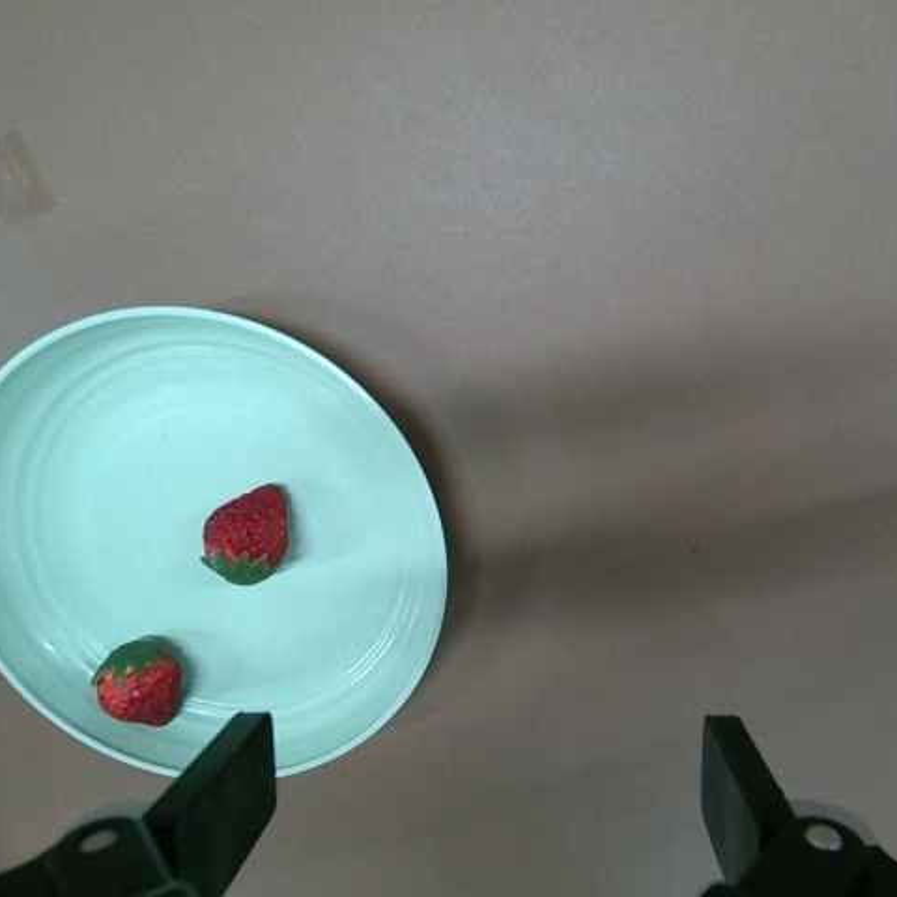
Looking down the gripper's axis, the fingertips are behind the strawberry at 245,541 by 0.111 metres.
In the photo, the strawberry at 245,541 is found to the left of the gripper.
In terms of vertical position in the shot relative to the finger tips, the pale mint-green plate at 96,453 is further up.
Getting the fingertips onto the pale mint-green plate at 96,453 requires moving 0.169 metres left, 0.052 metres up and 0.133 metres forward.
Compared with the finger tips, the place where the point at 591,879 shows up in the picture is lower.
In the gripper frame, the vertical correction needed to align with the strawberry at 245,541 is 0.021 metres up.
